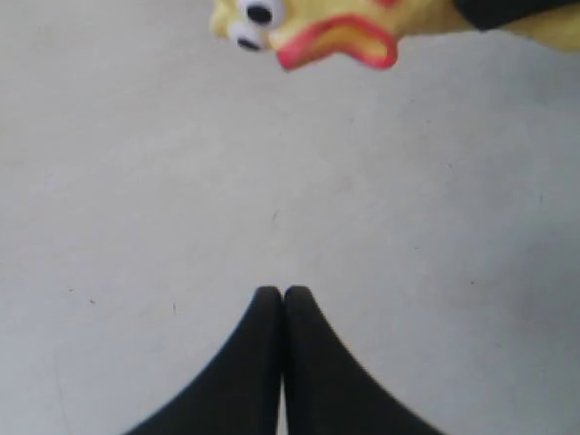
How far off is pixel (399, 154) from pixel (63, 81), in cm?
23.9 centimeters

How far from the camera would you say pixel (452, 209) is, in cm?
32.1 centimeters

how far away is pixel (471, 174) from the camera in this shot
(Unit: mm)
329 millimeters

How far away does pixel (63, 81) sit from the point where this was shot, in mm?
334 millimeters

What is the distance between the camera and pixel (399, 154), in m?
0.331 meters

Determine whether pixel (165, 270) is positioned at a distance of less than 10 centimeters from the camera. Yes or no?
No

